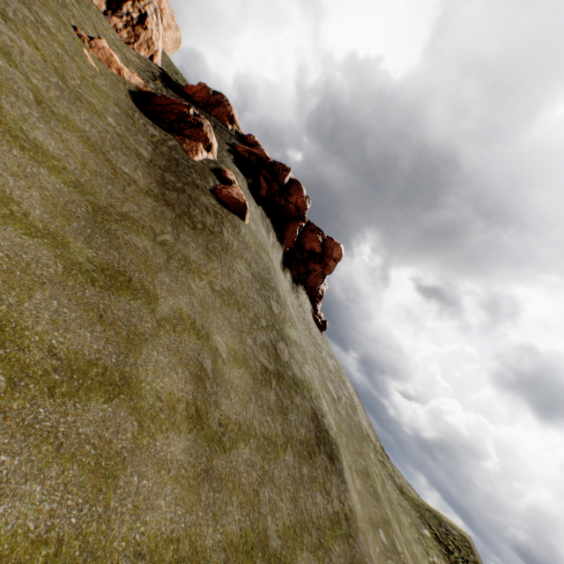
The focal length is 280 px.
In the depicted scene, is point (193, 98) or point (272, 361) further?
point (193, 98)

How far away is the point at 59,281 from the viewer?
6.89m

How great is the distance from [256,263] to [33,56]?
45.3ft

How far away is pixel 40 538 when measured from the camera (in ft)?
14.5

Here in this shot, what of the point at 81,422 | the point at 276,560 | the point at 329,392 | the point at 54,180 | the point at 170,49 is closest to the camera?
the point at 81,422

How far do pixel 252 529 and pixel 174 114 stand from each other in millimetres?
23753

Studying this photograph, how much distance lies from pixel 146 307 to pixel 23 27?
1271 centimetres

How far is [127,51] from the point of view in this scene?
24734 mm

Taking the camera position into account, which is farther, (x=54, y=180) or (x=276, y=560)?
(x=276, y=560)

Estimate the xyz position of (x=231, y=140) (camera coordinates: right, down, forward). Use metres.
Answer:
(-5.17, -14.42, 28.75)

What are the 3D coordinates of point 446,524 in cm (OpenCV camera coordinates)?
(2094, 3094, 3594)

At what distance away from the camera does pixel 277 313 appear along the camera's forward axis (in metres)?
19.2

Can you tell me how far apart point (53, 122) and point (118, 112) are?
6804mm

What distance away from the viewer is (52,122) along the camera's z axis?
9844 millimetres

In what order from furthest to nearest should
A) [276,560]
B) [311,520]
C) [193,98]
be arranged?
[193,98] > [311,520] > [276,560]

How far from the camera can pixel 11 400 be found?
4.86 m

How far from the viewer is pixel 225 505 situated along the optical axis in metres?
8.59

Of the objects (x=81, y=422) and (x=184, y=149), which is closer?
(x=81, y=422)

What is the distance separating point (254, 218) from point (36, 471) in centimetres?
2024

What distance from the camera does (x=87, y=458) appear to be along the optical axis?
559 centimetres

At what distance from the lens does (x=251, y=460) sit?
1059 cm

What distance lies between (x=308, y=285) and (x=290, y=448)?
87.3ft

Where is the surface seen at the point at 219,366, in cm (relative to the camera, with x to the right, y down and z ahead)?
(-252, 342, 1145)
